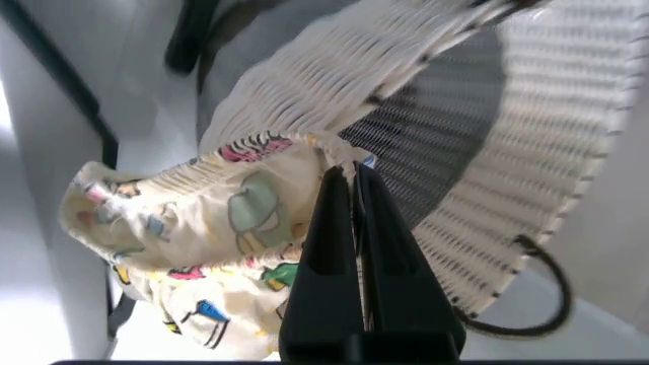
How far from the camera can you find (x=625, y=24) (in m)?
0.295

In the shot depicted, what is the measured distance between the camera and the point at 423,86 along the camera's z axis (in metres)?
0.600

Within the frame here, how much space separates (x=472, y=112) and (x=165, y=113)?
1.655 feet

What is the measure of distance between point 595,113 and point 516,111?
9.7 cm

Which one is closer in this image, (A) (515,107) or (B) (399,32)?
(B) (399,32)

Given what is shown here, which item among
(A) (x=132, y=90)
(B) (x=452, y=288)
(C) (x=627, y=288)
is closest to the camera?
(B) (x=452, y=288)

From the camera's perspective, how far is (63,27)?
1.355 feet

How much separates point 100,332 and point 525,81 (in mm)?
649

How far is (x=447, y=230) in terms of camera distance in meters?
0.454

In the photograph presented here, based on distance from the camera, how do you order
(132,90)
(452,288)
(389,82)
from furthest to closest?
(132,90)
(452,288)
(389,82)

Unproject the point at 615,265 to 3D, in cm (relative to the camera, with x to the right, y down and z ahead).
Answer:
(72.5, 19.8, 78.2)

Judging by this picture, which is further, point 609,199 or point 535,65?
point 609,199

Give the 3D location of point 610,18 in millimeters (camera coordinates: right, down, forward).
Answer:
(272, -155, 297)

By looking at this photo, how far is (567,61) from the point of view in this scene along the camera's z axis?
1.273 feet

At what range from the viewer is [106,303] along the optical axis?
38.5cm

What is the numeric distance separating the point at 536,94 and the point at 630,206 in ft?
1.885

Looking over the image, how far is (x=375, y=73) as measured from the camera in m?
0.179

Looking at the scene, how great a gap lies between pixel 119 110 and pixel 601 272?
110.7cm

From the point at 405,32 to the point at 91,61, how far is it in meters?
0.448

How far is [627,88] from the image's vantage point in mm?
375

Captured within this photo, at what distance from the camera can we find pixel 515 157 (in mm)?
479

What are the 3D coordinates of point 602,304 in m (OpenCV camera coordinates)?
(0.699, 0.297, 0.787)

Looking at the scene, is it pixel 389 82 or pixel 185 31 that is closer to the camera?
pixel 389 82
